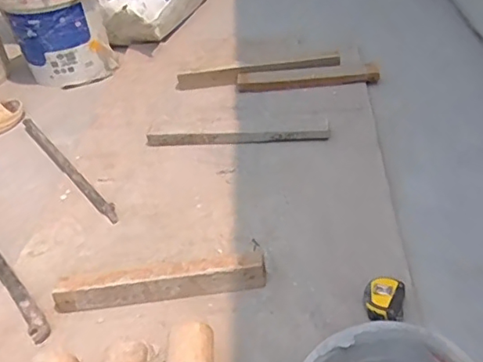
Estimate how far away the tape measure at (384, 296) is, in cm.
94.4
